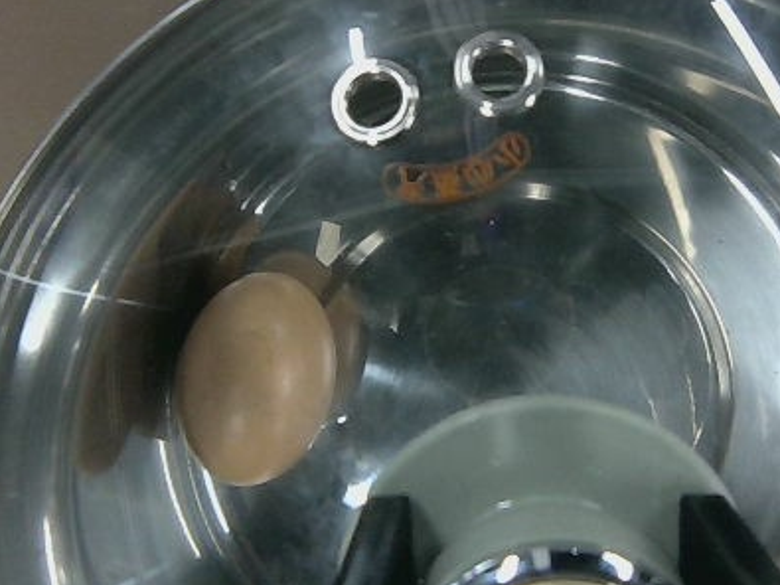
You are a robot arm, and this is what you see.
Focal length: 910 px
Input: For a two-finger grasp, how wide is the egg located at column 255, row 382? [cm] Number only.
Output: 4.1
